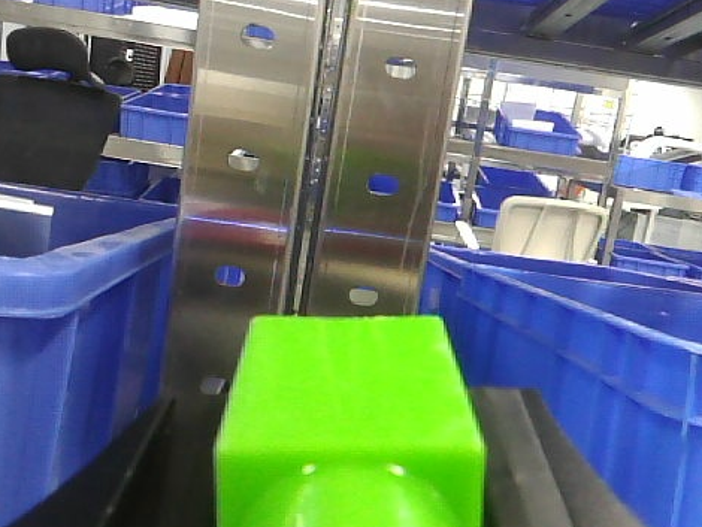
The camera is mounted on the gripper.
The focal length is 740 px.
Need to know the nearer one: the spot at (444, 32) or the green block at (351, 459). green block at (351, 459)
